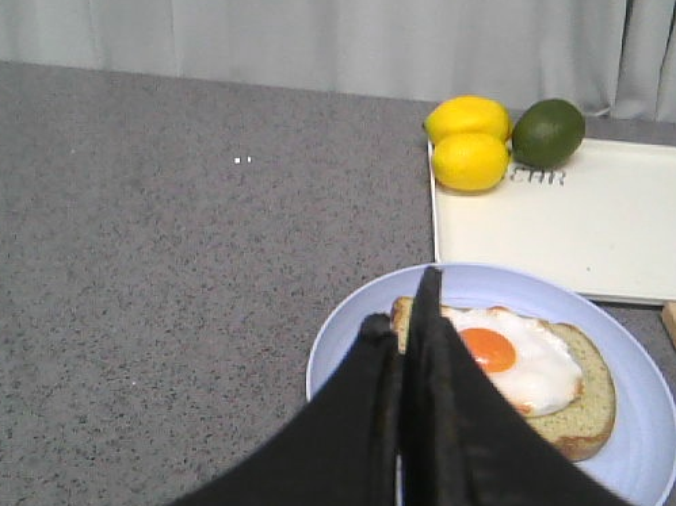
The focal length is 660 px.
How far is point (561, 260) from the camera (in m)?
0.565
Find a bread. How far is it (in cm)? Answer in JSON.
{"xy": [577, 430], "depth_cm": 39.2}
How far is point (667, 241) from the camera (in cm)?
60.4
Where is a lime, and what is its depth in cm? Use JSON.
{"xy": [550, 130], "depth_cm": 65.6}
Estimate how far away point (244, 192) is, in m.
0.602
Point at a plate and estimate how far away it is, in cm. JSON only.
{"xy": [637, 462], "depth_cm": 39.4}
